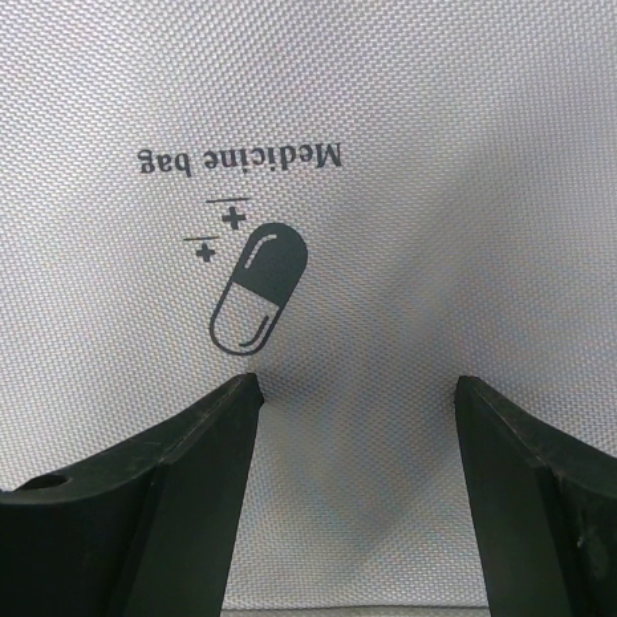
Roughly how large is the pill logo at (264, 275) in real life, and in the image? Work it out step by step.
True size ≈ 4.0 cm
Endpoints: (225, 352), (290, 228)
Apparent size = √((290 - 225)² + (352 - 228)²) = 140 px
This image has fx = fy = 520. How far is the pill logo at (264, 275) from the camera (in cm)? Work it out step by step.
Depth = focal length · true size / apparent size = 520 · 4.0 / 140 = 14.9 cm
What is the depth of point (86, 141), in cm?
13.9
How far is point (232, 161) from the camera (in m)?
0.14
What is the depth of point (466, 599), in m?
0.17
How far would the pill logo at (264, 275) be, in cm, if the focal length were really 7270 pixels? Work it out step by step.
Depth = focal length · true size / apparent size = 7270 · 4.0 / 140 = 207.7 cm
